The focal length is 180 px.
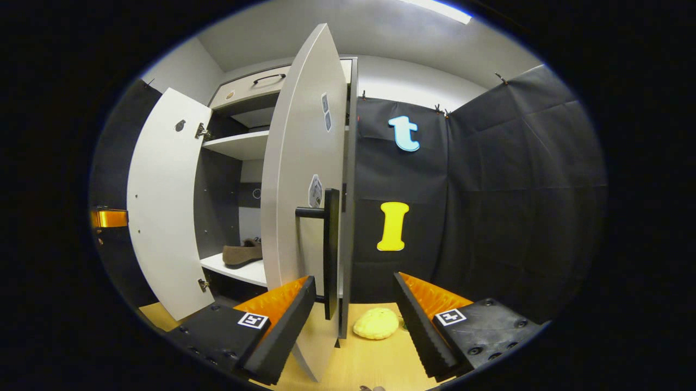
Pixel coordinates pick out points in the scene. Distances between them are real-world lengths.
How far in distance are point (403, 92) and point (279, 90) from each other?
1.056 metres

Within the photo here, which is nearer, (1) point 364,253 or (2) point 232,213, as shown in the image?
(2) point 232,213

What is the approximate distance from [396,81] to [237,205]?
57.74 inches

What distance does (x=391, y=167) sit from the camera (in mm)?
982

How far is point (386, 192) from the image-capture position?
98.2 cm

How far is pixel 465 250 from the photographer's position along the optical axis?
79.1 cm

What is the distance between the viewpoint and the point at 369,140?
98.3 cm

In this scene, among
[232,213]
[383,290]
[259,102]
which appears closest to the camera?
[259,102]

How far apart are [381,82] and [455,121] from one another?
659 mm

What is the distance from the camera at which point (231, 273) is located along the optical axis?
14.92 inches

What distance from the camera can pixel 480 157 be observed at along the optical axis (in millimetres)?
726

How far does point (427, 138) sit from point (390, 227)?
697 millimetres

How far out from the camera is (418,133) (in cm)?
98.1

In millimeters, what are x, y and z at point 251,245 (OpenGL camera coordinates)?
(-364, -193, -549)

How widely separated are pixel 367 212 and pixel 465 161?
0.700 m

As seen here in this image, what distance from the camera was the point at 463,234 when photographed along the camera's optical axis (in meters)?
0.833

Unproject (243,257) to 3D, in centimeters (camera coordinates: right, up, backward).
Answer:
(-35.2, -21.7, -46.6)

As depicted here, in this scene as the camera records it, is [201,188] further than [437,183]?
No

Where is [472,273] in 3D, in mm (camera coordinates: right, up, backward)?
(676, -456, -685)

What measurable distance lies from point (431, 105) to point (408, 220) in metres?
0.994

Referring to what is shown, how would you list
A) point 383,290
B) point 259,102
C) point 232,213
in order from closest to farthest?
1. point 259,102
2. point 232,213
3. point 383,290

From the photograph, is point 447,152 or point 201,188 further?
point 447,152

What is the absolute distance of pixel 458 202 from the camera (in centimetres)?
91.2
